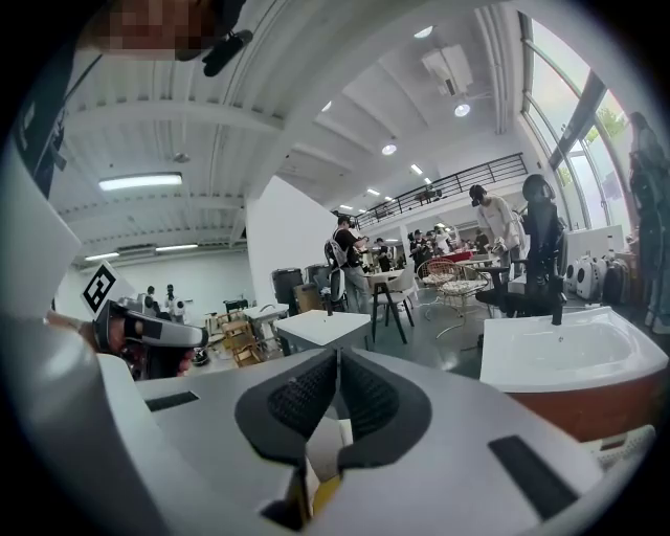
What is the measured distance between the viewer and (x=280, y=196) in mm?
3335

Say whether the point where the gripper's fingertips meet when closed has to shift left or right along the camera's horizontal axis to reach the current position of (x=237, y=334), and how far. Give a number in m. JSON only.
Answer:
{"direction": "left", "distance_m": 1.482}

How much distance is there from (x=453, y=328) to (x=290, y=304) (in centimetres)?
264.0

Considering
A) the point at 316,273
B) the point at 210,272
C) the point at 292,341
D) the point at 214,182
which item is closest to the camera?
the point at 292,341

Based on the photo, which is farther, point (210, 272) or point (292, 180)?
point (292, 180)

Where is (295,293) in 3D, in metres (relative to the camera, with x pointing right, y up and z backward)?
(-0.801, -0.486, -2.817)

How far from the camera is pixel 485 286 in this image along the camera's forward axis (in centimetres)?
102.4

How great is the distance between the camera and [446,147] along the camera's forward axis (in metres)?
4.290

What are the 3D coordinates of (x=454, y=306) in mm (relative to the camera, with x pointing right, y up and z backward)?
(1765, -597, -2066)

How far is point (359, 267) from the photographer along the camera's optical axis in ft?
7.290

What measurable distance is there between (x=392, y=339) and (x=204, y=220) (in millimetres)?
4505

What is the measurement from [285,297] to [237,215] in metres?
2.122

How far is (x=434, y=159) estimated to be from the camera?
4.821m

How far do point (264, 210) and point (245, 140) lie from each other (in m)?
1.527

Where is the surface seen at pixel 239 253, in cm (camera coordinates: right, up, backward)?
(-320.7, 42.8, -455.3)

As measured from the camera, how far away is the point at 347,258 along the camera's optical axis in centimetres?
214.8

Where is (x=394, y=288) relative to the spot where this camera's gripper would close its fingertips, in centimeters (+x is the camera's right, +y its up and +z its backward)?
(53.7, -15.3, -137.0)

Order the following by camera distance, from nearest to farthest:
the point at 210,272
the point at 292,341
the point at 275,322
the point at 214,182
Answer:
the point at 292,341 → the point at 275,322 → the point at 214,182 → the point at 210,272

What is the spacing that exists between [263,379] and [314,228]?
4.260m

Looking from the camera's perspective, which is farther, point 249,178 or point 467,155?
point 467,155

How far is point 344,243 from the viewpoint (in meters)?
2.125

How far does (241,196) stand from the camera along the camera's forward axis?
2684 mm

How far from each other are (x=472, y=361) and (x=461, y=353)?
0.494 ft

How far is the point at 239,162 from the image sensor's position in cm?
183.8

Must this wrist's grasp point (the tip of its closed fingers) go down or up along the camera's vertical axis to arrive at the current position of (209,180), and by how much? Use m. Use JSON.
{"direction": "up", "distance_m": 1.457}

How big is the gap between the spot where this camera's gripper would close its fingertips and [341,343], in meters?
0.837

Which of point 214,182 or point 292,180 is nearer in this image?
point 214,182
